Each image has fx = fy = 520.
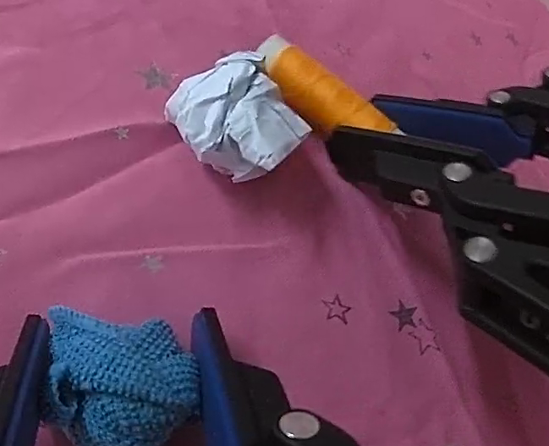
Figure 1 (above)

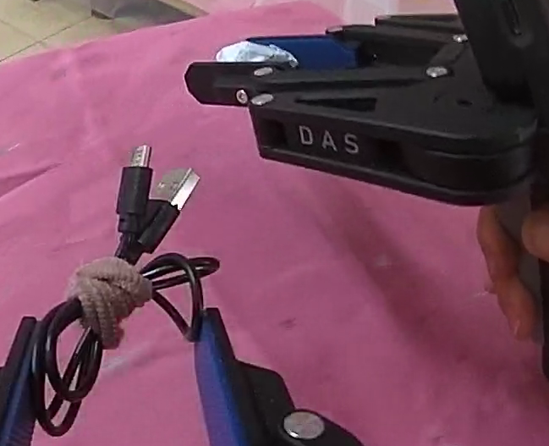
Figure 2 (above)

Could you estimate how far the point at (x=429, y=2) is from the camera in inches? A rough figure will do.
approx. 45 inches
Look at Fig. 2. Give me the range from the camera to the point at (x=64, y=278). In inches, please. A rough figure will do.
approx. 8 inches
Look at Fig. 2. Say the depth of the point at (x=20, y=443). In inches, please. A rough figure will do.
approx. 3 inches
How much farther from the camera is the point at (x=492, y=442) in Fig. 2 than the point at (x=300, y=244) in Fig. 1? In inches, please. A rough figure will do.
2 inches
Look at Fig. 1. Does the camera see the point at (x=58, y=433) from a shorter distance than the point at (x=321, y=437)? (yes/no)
no
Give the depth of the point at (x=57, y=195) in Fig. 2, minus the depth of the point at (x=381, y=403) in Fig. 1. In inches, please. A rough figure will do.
3 inches
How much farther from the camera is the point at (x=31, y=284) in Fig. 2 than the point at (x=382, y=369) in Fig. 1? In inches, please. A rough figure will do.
2 inches
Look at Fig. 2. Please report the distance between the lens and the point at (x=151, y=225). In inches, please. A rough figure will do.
approx. 5 inches
